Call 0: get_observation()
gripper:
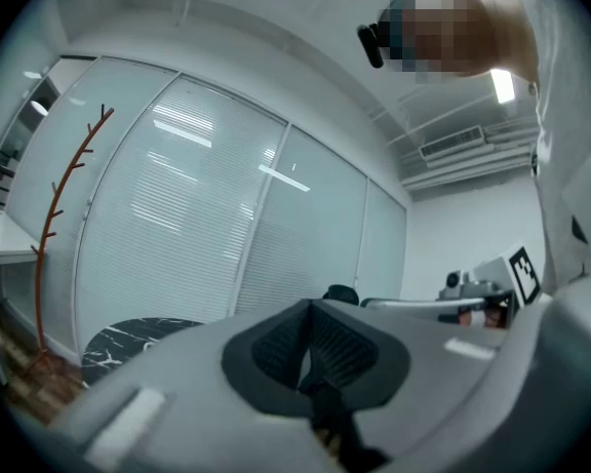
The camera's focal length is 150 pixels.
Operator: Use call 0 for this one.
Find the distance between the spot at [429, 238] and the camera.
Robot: Around 2035 mm.
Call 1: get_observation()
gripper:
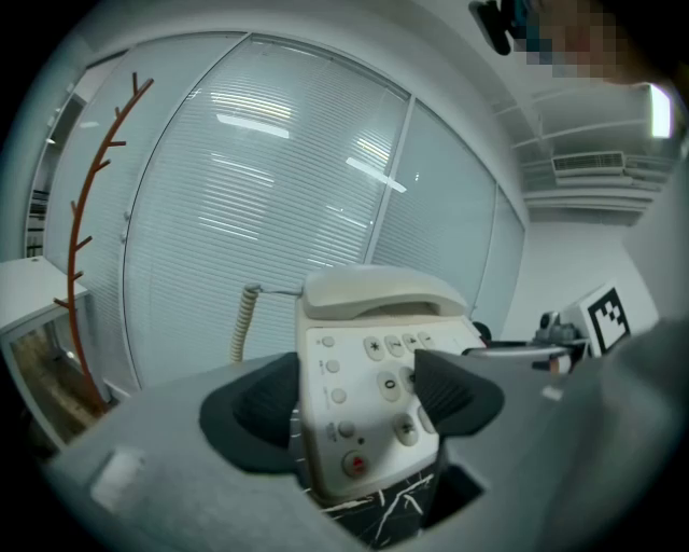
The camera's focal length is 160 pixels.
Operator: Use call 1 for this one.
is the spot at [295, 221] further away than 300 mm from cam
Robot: yes
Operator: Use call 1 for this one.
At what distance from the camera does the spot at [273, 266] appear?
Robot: The depth is 644 mm.
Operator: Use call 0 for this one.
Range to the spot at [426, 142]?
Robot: The spot at [426, 142] sits about 1805 mm away.
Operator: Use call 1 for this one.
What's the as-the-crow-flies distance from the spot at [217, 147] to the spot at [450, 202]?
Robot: Around 1305 mm.
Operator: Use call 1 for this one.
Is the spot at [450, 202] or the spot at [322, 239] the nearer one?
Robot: The spot at [322, 239], I think.
